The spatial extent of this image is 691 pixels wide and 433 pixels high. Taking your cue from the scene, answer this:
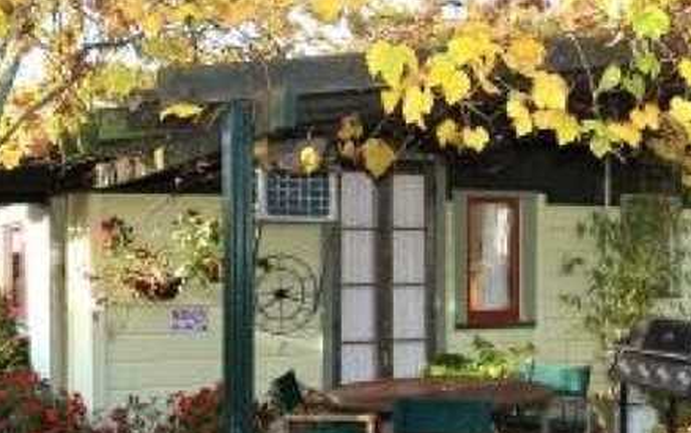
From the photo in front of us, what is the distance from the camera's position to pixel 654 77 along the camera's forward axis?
6.70m

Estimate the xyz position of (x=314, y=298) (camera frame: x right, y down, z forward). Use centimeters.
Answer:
(-27, 70, 1068)

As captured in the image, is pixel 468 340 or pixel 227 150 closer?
pixel 227 150

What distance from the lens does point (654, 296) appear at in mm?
11904

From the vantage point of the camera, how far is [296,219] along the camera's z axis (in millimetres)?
10539

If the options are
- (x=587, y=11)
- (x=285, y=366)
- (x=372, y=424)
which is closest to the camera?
(x=587, y=11)

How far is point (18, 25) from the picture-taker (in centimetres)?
616

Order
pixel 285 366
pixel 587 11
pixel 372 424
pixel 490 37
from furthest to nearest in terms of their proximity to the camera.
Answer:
pixel 285 366
pixel 372 424
pixel 587 11
pixel 490 37

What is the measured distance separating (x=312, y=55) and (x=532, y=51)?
51.3 inches

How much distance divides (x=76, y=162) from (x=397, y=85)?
493cm

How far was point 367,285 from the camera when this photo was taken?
11.0 metres

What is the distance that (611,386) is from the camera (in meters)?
11.6

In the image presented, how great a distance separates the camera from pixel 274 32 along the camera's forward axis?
21.2 feet

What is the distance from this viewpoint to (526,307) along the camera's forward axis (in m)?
11.7

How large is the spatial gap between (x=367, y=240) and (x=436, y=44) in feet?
18.0

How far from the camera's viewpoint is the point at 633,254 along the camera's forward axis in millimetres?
11907

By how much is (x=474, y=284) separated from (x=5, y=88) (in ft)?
19.6

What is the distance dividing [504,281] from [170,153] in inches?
194

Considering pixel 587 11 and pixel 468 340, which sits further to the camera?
pixel 468 340

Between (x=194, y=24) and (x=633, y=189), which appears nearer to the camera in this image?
(x=194, y=24)

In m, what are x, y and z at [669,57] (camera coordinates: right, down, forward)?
(1.65, -0.81, 6.39)

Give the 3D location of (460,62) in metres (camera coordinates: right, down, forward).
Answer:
(0.45, -0.61, 4.96)

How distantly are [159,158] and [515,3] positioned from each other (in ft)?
8.41
